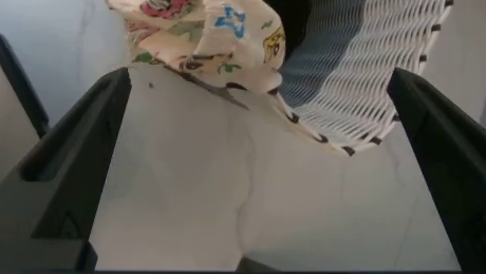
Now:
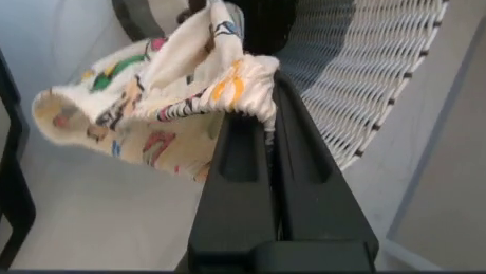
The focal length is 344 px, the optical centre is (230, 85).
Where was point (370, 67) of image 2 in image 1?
[396, 35]
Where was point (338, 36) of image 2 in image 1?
[356, 13]
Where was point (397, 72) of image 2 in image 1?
[424, 28]
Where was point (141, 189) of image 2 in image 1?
[182, 212]
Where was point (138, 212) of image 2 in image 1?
[183, 236]
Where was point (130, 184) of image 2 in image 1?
[171, 208]
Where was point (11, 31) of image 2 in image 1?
[38, 69]
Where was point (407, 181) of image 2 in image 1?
hidden
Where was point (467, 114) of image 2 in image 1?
out of view
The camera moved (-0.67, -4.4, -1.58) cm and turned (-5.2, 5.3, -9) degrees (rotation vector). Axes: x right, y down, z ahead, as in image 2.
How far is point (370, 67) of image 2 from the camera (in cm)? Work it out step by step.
Same point in image 1: (396, 35)
Lens distortion: small
With the camera's turn undone = (396, 35) rotated by (5.2, -5.3, 9) degrees = (368, 29)
Parallax in y = 29 - 67 = -38 px
Pixels from centre = 29 - 85 = -56 px
Depth = (focal length * move down - pixels from centre * move ahead) / parallax = (344 * (-4.4) - (-56) * (-1.58)) / (-38) = (-1513.6 - 88.48) / (-38) = -1602.08 / (-38) = 42.2 cm
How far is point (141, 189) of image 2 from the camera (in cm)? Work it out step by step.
Same point in image 1: (182, 212)
Lens distortion: small
With the camera's turn undone = (182, 212) rotated by (5.2, -5.3, 9) degrees = (134, 168)
Parallax in y = 168 - 189 = -21 px
Pixels from centre = 168 - 85 = 83 px
Depth = (focal length * move down - pixels from centre * move ahead) / parallax = (344 * (-4.4) - 83 * (-1.58)) / (-21) = (-1513.6 - (-131.14)) / (-21) = -1382.46 / (-21) = 65.8 cm
